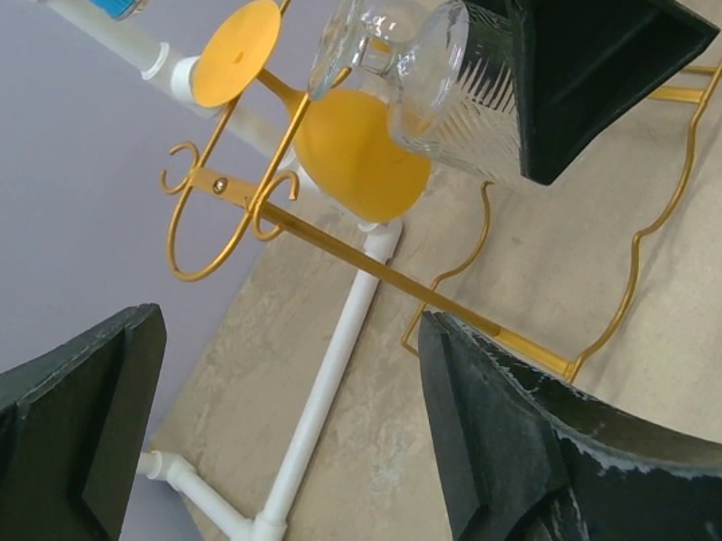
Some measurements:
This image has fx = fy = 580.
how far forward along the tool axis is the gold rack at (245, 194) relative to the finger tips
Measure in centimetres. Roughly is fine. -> Roughly 12 centimetres ahead of the tips.
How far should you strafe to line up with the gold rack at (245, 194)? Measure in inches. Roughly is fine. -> Something like 1 inch to the left.
